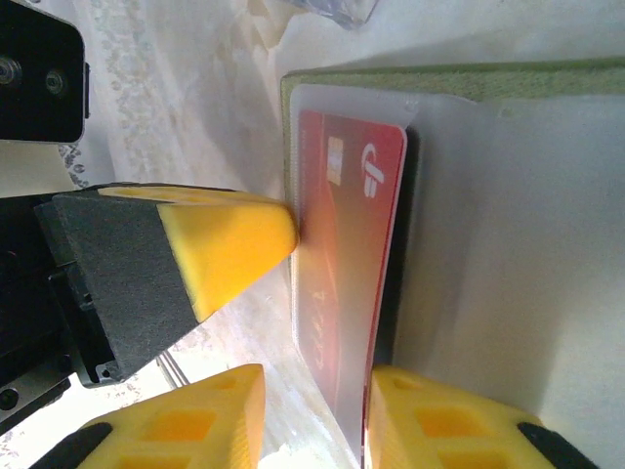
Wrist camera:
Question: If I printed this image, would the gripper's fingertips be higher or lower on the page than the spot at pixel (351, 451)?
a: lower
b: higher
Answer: b

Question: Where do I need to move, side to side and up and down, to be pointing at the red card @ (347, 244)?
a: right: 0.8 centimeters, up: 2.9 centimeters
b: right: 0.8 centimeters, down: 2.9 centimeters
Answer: a

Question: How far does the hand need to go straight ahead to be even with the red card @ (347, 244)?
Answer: 1.7 centimeters

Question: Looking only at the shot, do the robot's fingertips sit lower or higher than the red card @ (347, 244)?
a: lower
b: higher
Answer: a

